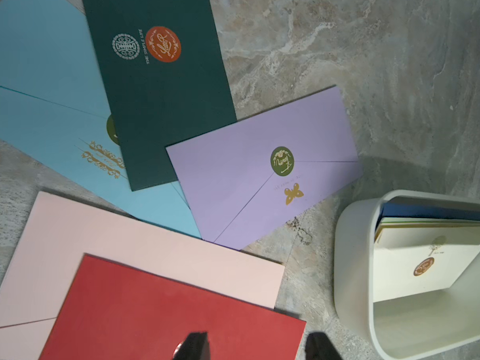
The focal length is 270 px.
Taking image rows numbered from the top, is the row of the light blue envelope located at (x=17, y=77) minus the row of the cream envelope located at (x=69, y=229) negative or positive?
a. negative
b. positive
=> a. negative
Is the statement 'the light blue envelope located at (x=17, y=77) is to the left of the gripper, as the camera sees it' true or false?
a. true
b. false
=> a. true
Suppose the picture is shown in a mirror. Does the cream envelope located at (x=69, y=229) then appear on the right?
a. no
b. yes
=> b. yes
